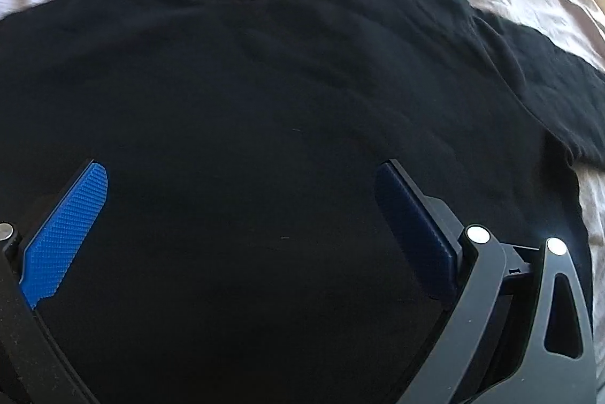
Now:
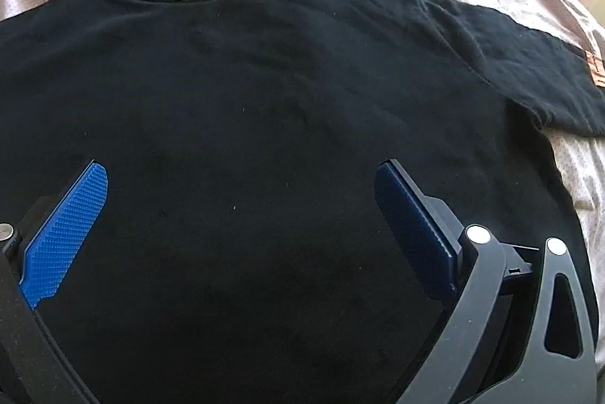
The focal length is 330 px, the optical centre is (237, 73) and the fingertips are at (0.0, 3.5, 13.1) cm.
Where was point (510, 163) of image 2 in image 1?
[541, 198]
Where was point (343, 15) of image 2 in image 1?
[397, 26]
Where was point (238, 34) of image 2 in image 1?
[290, 40]
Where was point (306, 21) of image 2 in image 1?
[360, 31]
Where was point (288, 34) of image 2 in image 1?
[342, 44]
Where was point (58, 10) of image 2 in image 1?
[92, 0]
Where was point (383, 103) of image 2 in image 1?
[434, 128]
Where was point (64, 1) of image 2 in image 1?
out of view
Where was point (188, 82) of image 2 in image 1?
[239, 93]
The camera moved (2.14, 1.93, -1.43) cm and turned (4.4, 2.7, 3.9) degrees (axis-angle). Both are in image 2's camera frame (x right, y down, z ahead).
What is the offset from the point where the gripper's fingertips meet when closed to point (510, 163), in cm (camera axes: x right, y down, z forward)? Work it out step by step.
Same point in image 1: (541, 198)
Lens distortion: too large to triangulate
Depth by eye ≈ 14.9 cm
Right of the camera ≈ 17.2 cm
Down from the camera ≈ 5.7 cm
From the fingertips = (right, down, depth) - fingertips = (17.2, 5.7, 14.9) - (0.0, 3.5, 13.1) = (17.2, 2.2, 1.8) cm
Between the fingers? no
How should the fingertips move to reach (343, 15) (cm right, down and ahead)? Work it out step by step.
Same point in image 1: (397, 26)
Lens distortion: too large to triangulate
Depth by eye ≈ 22.5 cm
Right of the camera ≈ 7.6 cm
Down from the camera ≈ -4.2 cm
From the fingertips = (right, down, depth) - fingertips = (7.6, -4.2, 22.5) - (0.0, 3.5, 13.1) = (7.6, -7.7, 9.4) cm
Between the fingers? no
